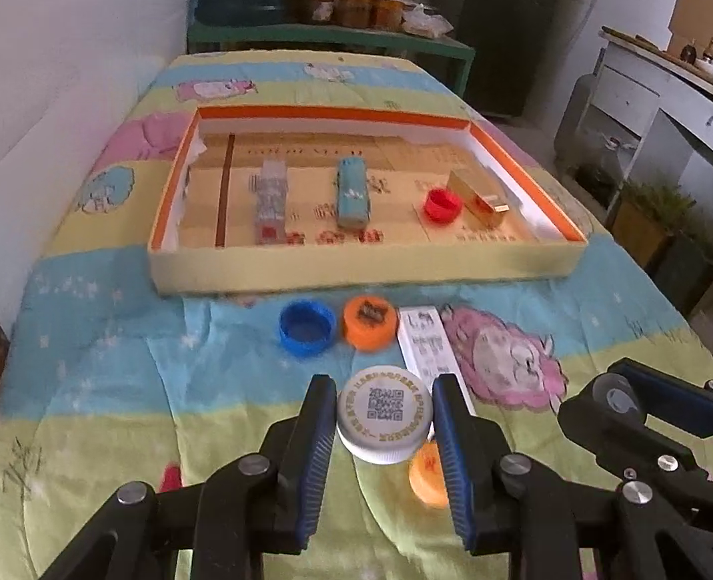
Guess how far the blue cap at (x=307, y=325) is from the lens.
a) 22 centimeters
b) 32 centimeters
Answer: a)
Guess how far the spot at (x=324, y=2) is from the lens.
a) 181 centimeters
b) 91 centimeters
Answer: b)
Guess how far the cartoon quilt at (x=137, y=414) is from the lens.
a) 9 centimeters
b) 4 centimeters
c) 17 centimeters
d) 2 centimeters
Answer: c)
Guess how far the round white cap at (x=385, y=414) is from the lens.
a) 4 centimeters
b) 12 centimeters
c) 7 centimeters
Answer: b)
Guess how far the shallow tray at (x=364, y=275) is from the lens.
a) 45 centimeters
b) 24 centimeters
c) 13 centimeters
Answer: b)
Guess how far the spot at (x=97, y=434) is from the lens.
a) 2 centimeters
b) 15 centimeters
c) 4 centimeters
d) 8 centimeters
Answer: b)
